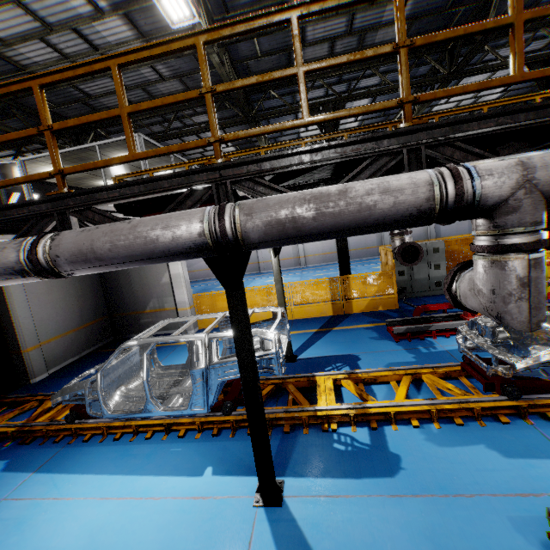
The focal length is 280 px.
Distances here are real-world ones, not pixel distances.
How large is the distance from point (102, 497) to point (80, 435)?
81.7 inches

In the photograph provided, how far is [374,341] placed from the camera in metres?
7.82

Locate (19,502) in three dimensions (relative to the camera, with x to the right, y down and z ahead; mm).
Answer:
(-3813, 3390, 4102)

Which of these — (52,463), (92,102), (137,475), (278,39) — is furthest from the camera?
(92,102)

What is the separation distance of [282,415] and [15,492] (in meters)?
4.32

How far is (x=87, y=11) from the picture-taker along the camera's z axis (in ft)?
21.3

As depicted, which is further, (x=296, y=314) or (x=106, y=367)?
(x=296, y=314)

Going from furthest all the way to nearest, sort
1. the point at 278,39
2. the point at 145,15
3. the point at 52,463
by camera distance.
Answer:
the point at 278,39 → the point at 145,15 → the point at 52,463

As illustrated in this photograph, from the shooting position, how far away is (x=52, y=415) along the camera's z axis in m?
5.98

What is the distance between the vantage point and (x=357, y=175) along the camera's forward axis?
286 centimetres

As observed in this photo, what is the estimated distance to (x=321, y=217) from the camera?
2.40 m

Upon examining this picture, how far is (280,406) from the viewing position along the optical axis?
216 inches

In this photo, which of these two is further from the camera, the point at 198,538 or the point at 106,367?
the point at 106,367

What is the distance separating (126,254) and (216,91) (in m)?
1.96

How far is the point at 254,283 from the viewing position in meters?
21.5

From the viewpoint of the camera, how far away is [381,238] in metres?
25.6

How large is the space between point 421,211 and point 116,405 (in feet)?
21.2

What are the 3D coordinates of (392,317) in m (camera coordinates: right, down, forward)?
(4.06, 1.47, 9.52)

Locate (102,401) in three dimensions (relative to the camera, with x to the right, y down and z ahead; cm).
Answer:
(-313, 230, 500)

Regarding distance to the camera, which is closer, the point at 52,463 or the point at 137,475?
the point at 137,475

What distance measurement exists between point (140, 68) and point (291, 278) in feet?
49.4

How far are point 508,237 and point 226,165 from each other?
8.86ft

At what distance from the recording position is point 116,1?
6348 mm
